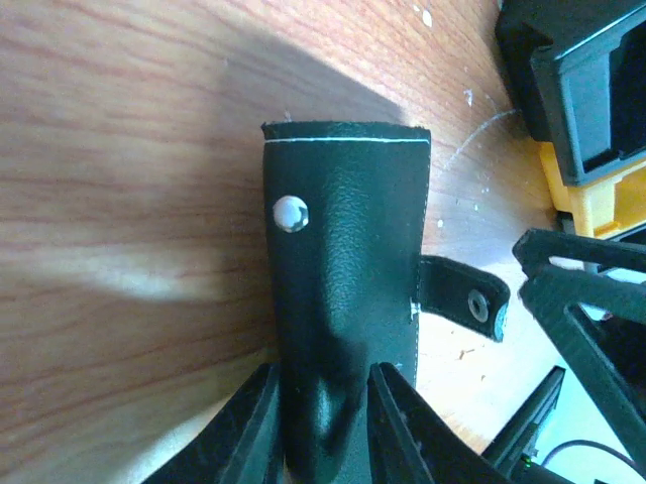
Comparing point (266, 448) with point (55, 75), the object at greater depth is point (266, 448).
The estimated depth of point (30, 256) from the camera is 6.1 cm.
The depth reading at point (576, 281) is 12.5 cm.
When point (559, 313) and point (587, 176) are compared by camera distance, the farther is point (587, 176).
